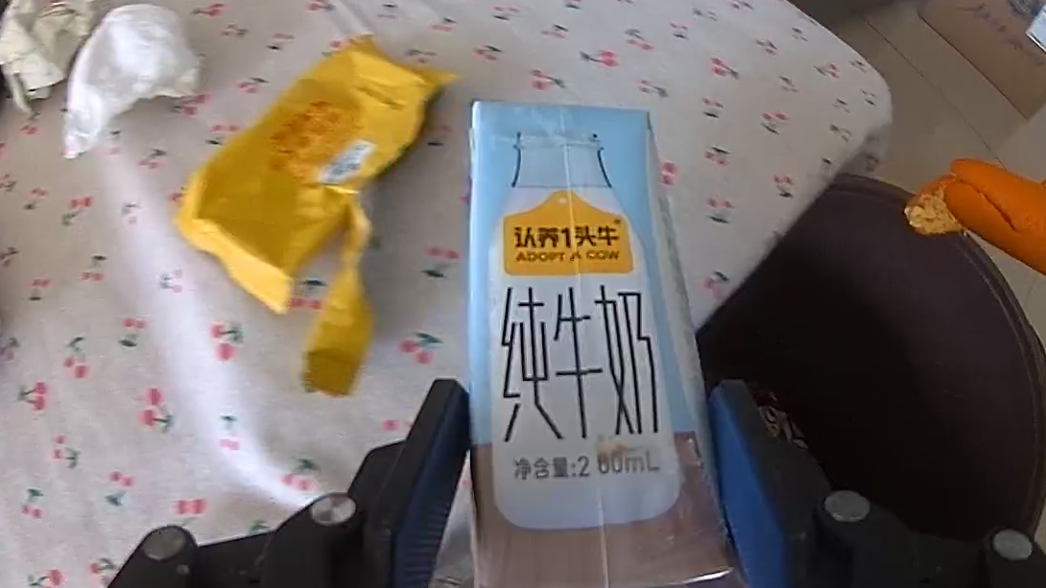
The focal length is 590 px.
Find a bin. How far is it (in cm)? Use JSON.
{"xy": [891, 355], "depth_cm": 39.4}
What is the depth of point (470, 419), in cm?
10.4
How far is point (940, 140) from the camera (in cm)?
81.1
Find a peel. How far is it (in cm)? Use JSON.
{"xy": [1026, 211], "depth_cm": 14.4}
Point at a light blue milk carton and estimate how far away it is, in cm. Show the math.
Location: (580, 336)
Endpoints: (467, 352), (693, 342)
Span in pixels = √((693 - 467)² + (352 - 342)²) = 226 px
Actual span ≈ 4.5 cm
Depth = focal length × actual span / span in pixels = 590 × 4.5 / 226 = 11.7 cm
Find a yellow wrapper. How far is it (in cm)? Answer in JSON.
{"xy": [306, 173], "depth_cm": 20.0}
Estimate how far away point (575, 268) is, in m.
0.121
